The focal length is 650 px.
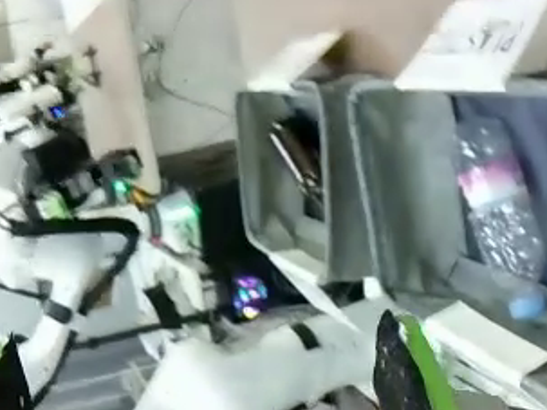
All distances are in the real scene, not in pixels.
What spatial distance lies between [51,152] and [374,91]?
0.385 meters

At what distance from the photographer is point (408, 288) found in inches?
25.97

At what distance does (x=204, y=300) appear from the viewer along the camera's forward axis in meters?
2.011

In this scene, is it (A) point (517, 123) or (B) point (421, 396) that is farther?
(A) point (517, 123)

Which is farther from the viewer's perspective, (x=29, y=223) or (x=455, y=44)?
(x=29, y=223)

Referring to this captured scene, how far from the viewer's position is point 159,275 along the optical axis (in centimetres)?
223.0

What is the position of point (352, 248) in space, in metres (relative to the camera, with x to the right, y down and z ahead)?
(0.086, 0.046, 0.708)

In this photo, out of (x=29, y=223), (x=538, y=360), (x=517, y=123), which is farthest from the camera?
(x=29, y=223)

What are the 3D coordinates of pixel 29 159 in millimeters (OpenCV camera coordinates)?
(-285, -53, 737)

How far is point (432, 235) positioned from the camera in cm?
66.1

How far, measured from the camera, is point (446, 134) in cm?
62.8

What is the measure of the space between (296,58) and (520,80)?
1.351 ft

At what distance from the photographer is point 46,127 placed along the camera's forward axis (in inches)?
30.03

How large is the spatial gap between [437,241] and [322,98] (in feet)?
0.611

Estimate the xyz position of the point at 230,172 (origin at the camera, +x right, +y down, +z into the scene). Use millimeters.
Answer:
(-142, -107, 2182)

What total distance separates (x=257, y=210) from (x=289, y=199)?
5.0 cm

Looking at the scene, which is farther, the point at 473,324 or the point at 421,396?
the point at 473,324

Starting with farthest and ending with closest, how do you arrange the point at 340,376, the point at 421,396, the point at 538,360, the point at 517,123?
the point at 340,376, the point at 517,123, the point at 538,360, the point at 421,396

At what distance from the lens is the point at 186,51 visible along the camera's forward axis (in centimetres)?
302.2

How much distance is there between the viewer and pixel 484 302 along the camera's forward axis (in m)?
0.606

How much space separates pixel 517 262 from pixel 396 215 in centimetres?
14.9

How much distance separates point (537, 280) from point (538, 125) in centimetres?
13.5

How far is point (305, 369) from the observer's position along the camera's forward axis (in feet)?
3.079
